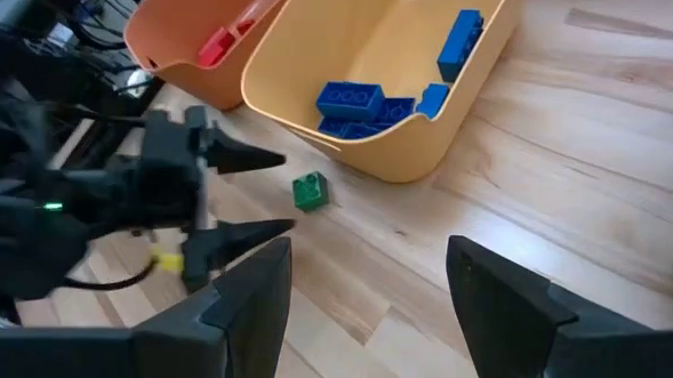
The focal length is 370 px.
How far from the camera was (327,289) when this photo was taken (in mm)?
358

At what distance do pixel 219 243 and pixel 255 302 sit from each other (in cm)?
24.7

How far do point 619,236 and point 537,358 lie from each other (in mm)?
266

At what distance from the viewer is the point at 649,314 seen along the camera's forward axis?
0.808ft

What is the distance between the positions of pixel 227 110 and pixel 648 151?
1.571 feet

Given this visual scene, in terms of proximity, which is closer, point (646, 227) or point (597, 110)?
point (646, 227)

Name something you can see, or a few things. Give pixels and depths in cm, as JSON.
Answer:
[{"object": "block", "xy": [311, 191], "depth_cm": 39.0}]

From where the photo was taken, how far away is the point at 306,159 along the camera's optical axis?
0.43m

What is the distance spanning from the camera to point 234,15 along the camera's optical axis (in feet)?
1.93

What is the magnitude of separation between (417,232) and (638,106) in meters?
0.20

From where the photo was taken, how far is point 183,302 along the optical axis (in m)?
0.07

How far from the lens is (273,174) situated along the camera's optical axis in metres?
0.45

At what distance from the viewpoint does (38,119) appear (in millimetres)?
282

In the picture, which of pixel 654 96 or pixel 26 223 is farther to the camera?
pixel 654 96

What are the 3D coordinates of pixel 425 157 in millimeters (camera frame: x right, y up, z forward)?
(74, 27, 312)

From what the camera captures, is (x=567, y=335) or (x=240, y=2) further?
(x=240, y=2)

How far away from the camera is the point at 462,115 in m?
0.33

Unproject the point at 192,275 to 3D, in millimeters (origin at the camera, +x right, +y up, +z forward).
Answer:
(-110, -66, 280)
